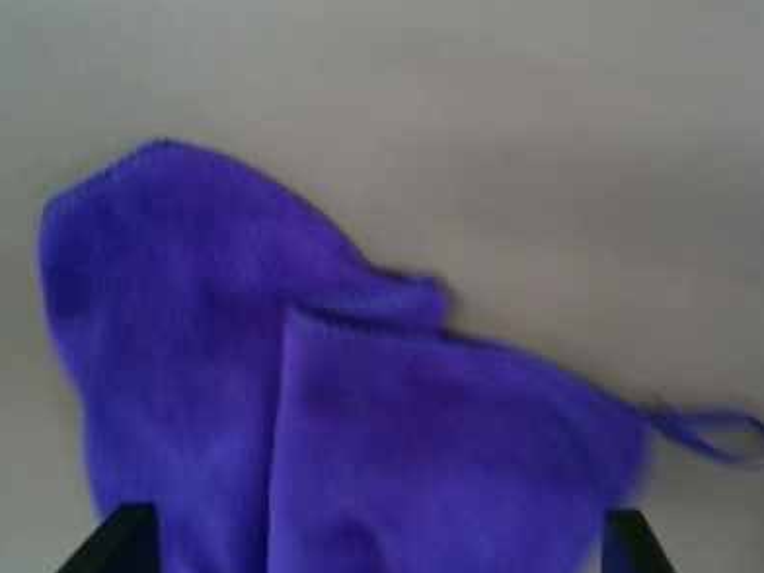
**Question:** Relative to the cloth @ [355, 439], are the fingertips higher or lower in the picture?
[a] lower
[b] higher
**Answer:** a

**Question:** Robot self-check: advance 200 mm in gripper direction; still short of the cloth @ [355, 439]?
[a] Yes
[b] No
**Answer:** b

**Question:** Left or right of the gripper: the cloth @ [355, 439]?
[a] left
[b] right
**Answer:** a

